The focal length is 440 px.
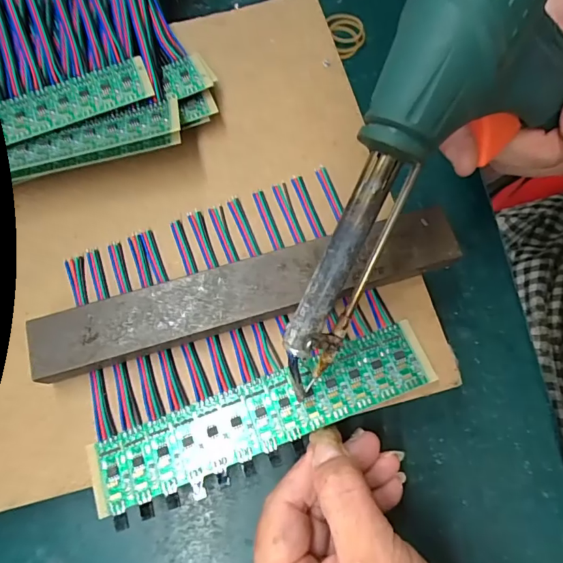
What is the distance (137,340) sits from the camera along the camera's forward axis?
0.669ft

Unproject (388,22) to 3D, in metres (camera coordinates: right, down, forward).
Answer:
(0.080, -0.193, 0.326)

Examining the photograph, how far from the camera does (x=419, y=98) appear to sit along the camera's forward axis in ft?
0.480

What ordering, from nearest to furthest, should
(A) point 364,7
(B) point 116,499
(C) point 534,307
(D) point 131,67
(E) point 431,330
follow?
1. (B) point 116,499
2. (E) point 431,330
3. (D) point 131,67
4. (C) point 534,307
5. (A) point 364,7

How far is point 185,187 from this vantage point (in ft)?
0.810

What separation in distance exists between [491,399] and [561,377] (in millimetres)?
54

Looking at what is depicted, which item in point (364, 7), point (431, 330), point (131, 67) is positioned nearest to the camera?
point (431, 330)

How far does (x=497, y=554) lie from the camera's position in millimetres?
220

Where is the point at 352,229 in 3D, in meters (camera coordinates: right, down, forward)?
(0.027, -0.020, 0.165)

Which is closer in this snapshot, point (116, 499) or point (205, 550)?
point (116, 499)

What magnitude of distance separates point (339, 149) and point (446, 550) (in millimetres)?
219

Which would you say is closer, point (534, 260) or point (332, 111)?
point (332, 111)

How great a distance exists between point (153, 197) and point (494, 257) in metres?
0.207

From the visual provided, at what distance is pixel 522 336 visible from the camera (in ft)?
0.833

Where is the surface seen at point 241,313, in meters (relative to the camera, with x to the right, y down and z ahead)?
(-0.019, 0.015, 0.207)

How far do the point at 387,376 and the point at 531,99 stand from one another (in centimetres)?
13.4

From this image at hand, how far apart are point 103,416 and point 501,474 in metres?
0.206

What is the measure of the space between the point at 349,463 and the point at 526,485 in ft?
0.383

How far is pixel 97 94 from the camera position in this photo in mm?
240

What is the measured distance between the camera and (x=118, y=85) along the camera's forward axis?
241mm

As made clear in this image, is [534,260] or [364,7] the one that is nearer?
[534,260]

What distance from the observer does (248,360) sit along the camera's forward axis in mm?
217

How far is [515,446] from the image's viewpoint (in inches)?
9.25
